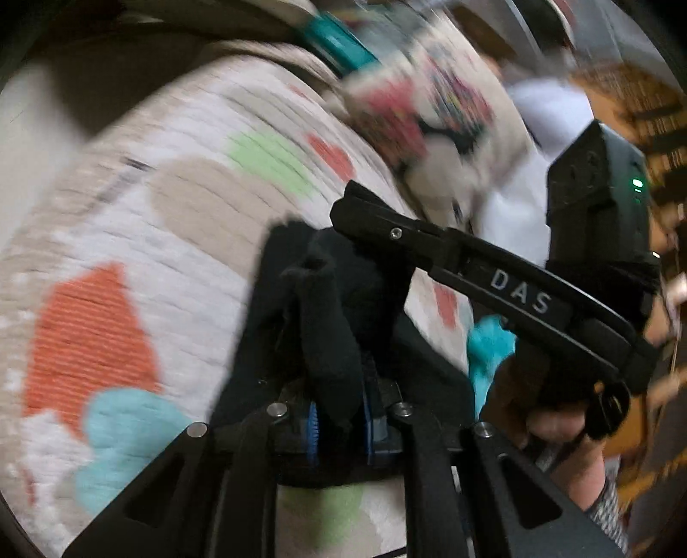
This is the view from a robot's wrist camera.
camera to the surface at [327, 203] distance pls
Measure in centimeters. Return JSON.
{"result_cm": 27.5}

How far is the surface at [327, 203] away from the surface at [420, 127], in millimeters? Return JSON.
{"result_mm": 232}

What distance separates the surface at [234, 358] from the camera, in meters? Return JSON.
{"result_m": 0.146}

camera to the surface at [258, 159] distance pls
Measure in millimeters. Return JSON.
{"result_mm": 211}

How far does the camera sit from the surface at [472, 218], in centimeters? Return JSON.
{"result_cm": 60.8}

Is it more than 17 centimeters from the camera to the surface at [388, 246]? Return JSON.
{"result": false}

